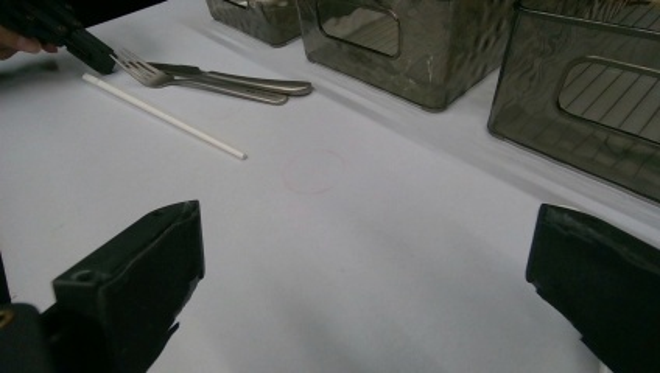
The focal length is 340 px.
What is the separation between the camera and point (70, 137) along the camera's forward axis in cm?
28.3

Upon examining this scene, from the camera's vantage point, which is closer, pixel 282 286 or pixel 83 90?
pixel 282 286

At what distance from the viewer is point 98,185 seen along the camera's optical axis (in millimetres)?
235

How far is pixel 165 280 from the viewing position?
6.8 cm

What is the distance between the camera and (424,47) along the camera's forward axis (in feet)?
0.701

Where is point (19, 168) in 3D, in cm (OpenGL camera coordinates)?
(-24.2, 1.4, -26.3)

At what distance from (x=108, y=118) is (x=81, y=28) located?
4.84 inches

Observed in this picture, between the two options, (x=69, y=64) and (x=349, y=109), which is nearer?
(x=349, y=109)

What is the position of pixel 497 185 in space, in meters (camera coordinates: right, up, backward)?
(0.091, 0.000, -0.182)

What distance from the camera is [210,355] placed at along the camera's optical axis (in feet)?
0.477

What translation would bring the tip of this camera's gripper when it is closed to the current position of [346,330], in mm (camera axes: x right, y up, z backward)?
(-2, -55, -31)

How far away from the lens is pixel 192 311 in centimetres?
16.1

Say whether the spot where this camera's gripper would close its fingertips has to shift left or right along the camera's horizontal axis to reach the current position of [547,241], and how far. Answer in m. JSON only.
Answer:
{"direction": "right", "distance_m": 0.044}

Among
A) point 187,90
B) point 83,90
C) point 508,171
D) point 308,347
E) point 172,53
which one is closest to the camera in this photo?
point 308,347

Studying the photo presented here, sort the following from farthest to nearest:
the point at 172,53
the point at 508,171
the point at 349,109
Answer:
the point at 172,53, the point at 349,109, the point at 508,171

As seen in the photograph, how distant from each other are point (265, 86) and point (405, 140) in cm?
13.2

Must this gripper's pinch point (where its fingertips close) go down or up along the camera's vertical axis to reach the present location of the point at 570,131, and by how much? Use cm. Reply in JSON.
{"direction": "up", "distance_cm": 3.5}

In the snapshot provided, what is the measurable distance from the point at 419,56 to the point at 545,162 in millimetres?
100

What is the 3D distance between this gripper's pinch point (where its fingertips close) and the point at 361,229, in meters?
0.068

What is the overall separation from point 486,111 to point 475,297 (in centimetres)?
13.6

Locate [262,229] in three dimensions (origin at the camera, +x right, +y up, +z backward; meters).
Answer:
(-0.037, -0.024, -0.188)

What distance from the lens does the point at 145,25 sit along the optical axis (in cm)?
44.6

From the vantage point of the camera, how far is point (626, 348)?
0.214ft

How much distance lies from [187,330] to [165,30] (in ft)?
1.316

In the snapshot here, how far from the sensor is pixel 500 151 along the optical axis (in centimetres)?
20.0

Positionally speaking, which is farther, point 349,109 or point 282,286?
point 349,109

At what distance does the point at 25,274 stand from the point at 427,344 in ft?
0.722
